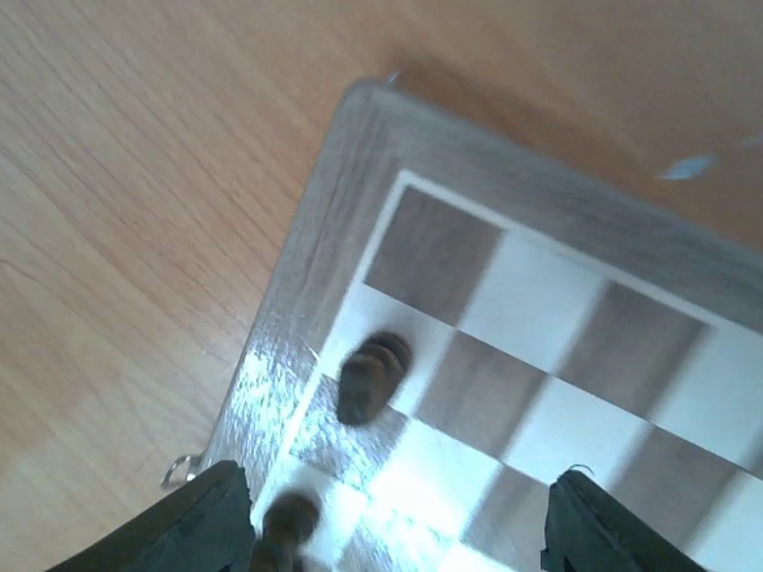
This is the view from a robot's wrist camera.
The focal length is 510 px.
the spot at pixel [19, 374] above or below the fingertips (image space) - Above
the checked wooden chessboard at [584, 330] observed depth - 14 centimeters
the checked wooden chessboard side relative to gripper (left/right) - Right
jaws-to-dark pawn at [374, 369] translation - Left: 1 centimeter, up: 1 centimeter, forward: 3 centimeters
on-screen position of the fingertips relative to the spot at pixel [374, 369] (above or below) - Below
